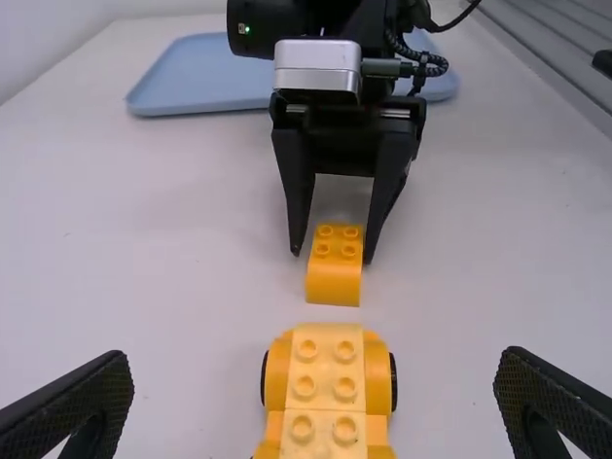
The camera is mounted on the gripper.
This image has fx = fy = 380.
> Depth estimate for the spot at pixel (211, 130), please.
0.399m
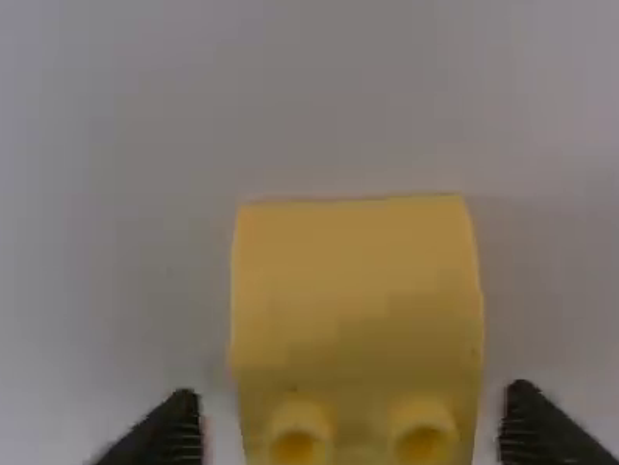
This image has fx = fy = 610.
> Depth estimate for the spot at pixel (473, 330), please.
0.079m
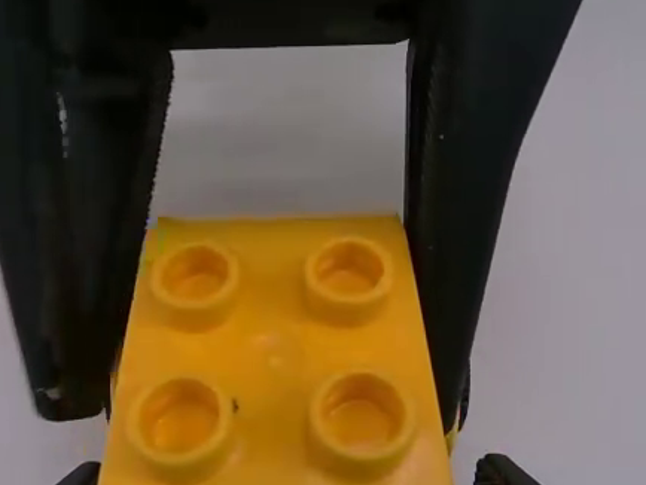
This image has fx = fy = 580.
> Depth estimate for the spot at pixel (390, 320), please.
0.065m
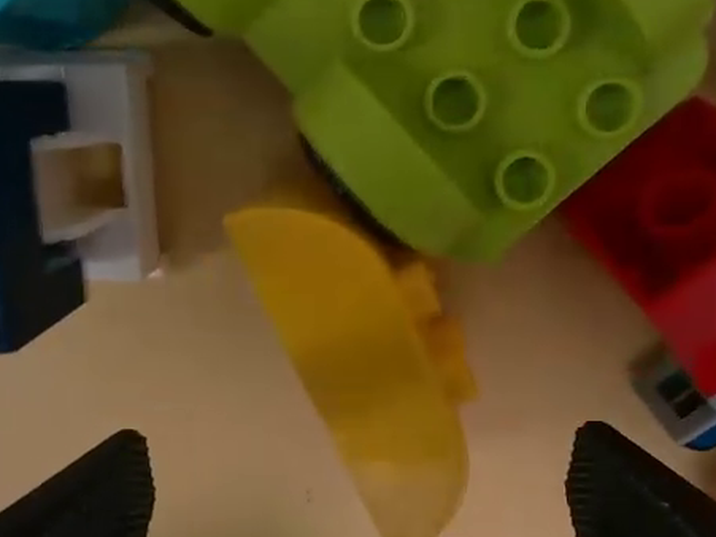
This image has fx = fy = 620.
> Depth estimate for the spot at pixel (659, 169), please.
0.105m
